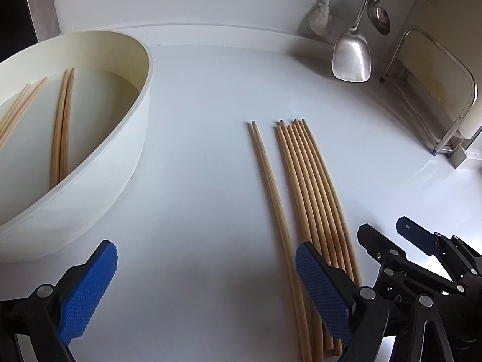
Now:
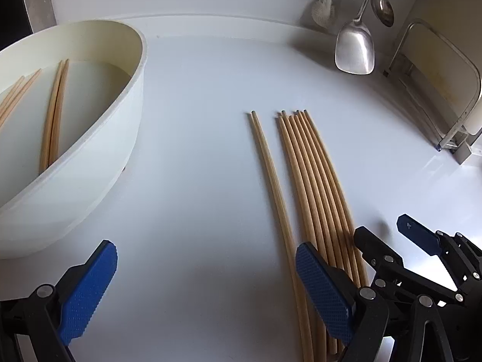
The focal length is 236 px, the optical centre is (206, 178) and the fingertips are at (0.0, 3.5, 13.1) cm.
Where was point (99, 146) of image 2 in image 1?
[111, 158]
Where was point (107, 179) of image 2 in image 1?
[117, 187]
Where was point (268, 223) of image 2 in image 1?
[266, 225]
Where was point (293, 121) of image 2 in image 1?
[291, 130]
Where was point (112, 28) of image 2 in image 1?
[117, 39]
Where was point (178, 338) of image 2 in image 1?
[179, 334]
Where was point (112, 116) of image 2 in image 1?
[123, 129]
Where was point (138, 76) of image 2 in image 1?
[147, 90]
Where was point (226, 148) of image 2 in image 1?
[226, 156]
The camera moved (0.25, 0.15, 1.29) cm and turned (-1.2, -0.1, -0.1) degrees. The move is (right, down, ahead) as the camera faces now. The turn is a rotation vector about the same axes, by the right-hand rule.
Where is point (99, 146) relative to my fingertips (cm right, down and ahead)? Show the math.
Same point in image 1: (111, 158)
Lens distortion: too large to triangulate
Estimated depth ≈ 11.9 cm
Right of the camera ≈ -5.9 cm
Down from the camera ≈ -1.8 cm
Offset = (right, down, depth) - fingertips = (-5.9, -1.8, 11.9) - (0.0, 3.5, 13.1) = (-5.9, -5.3, -1.2) cm
Between the fingers? no
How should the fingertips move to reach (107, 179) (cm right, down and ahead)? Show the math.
Same point in image 1: (117, 187)
Lens distortion: too large to triangulate
Estimated depth ≈ 15.2 cm
Right of the camera ≈ -6.8 cm
Down from the camera ≈ 0.0 cm
Offset = (right, down, depth) - fingertips = (-6.8, 0.0, 15.2) - (0.0, 3.5, 13.1) = (-6.8, -3.5, 2.1) cm
Between the fingers? no
